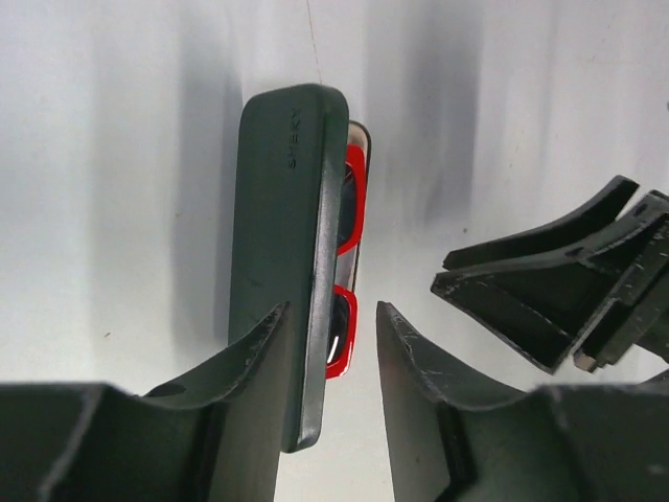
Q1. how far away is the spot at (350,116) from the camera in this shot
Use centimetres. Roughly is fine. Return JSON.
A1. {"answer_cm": 25}

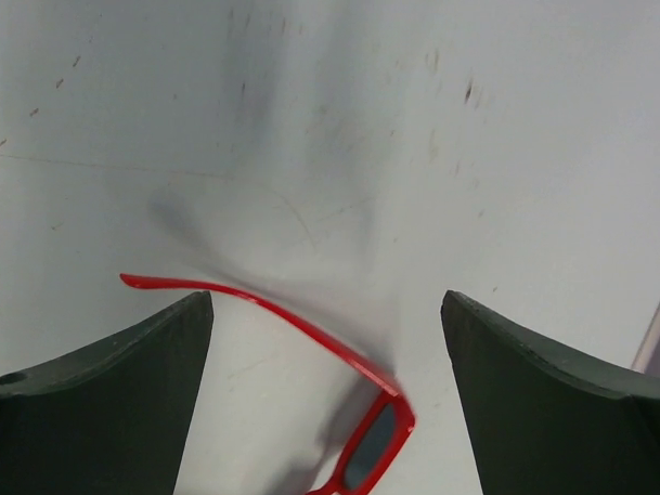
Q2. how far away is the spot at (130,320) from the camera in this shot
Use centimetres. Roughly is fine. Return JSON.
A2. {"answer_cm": 20}

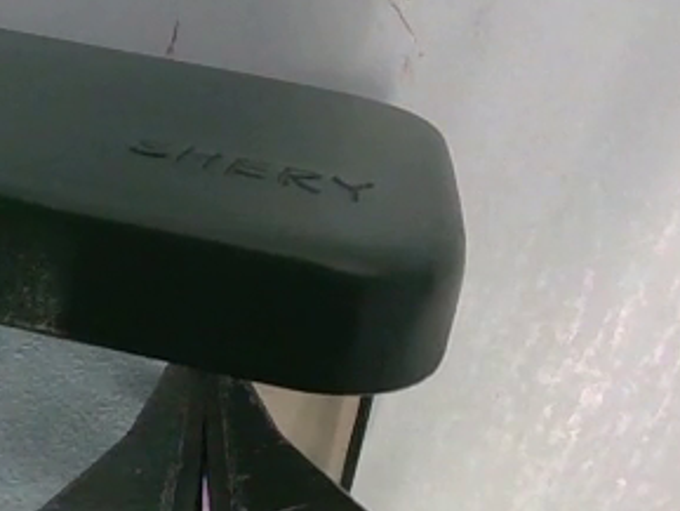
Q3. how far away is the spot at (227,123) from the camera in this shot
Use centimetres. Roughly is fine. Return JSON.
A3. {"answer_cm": 11}

